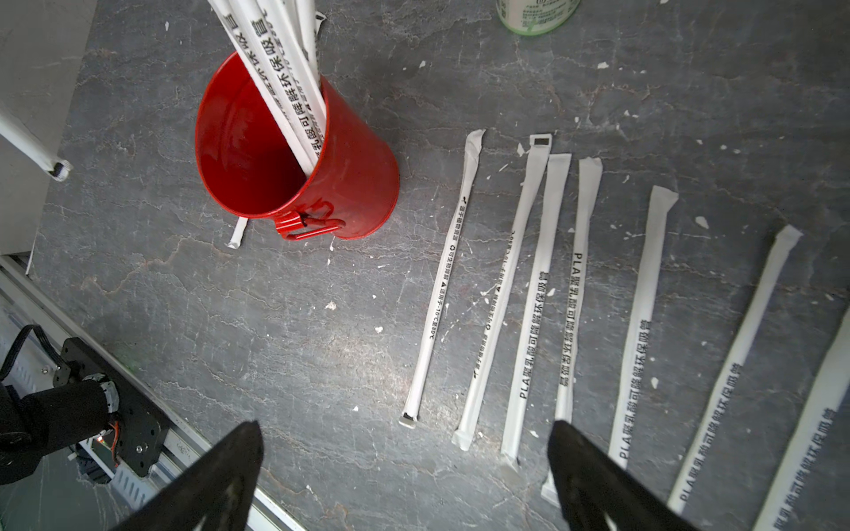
Question: If I wanted my jaws lined up with the green-lidded jar, how far would I slide sideways in centimeters?
Answer: 8.3 centimeters right.

Question: In the left-right direction, how far is the red can from the fingers in centimeters?
Answer: 11.2 centimeters left.

Question: Please estimate how far the red can lies ahead of the gripper tips along its pointing axis. [centimeters]
Answer: 15.2 centimeters.

Question: What forward distance along the gripper's axis separates the fingertips from the green-lidded jar in centimeters?
Answer: 20.4 centimeters.

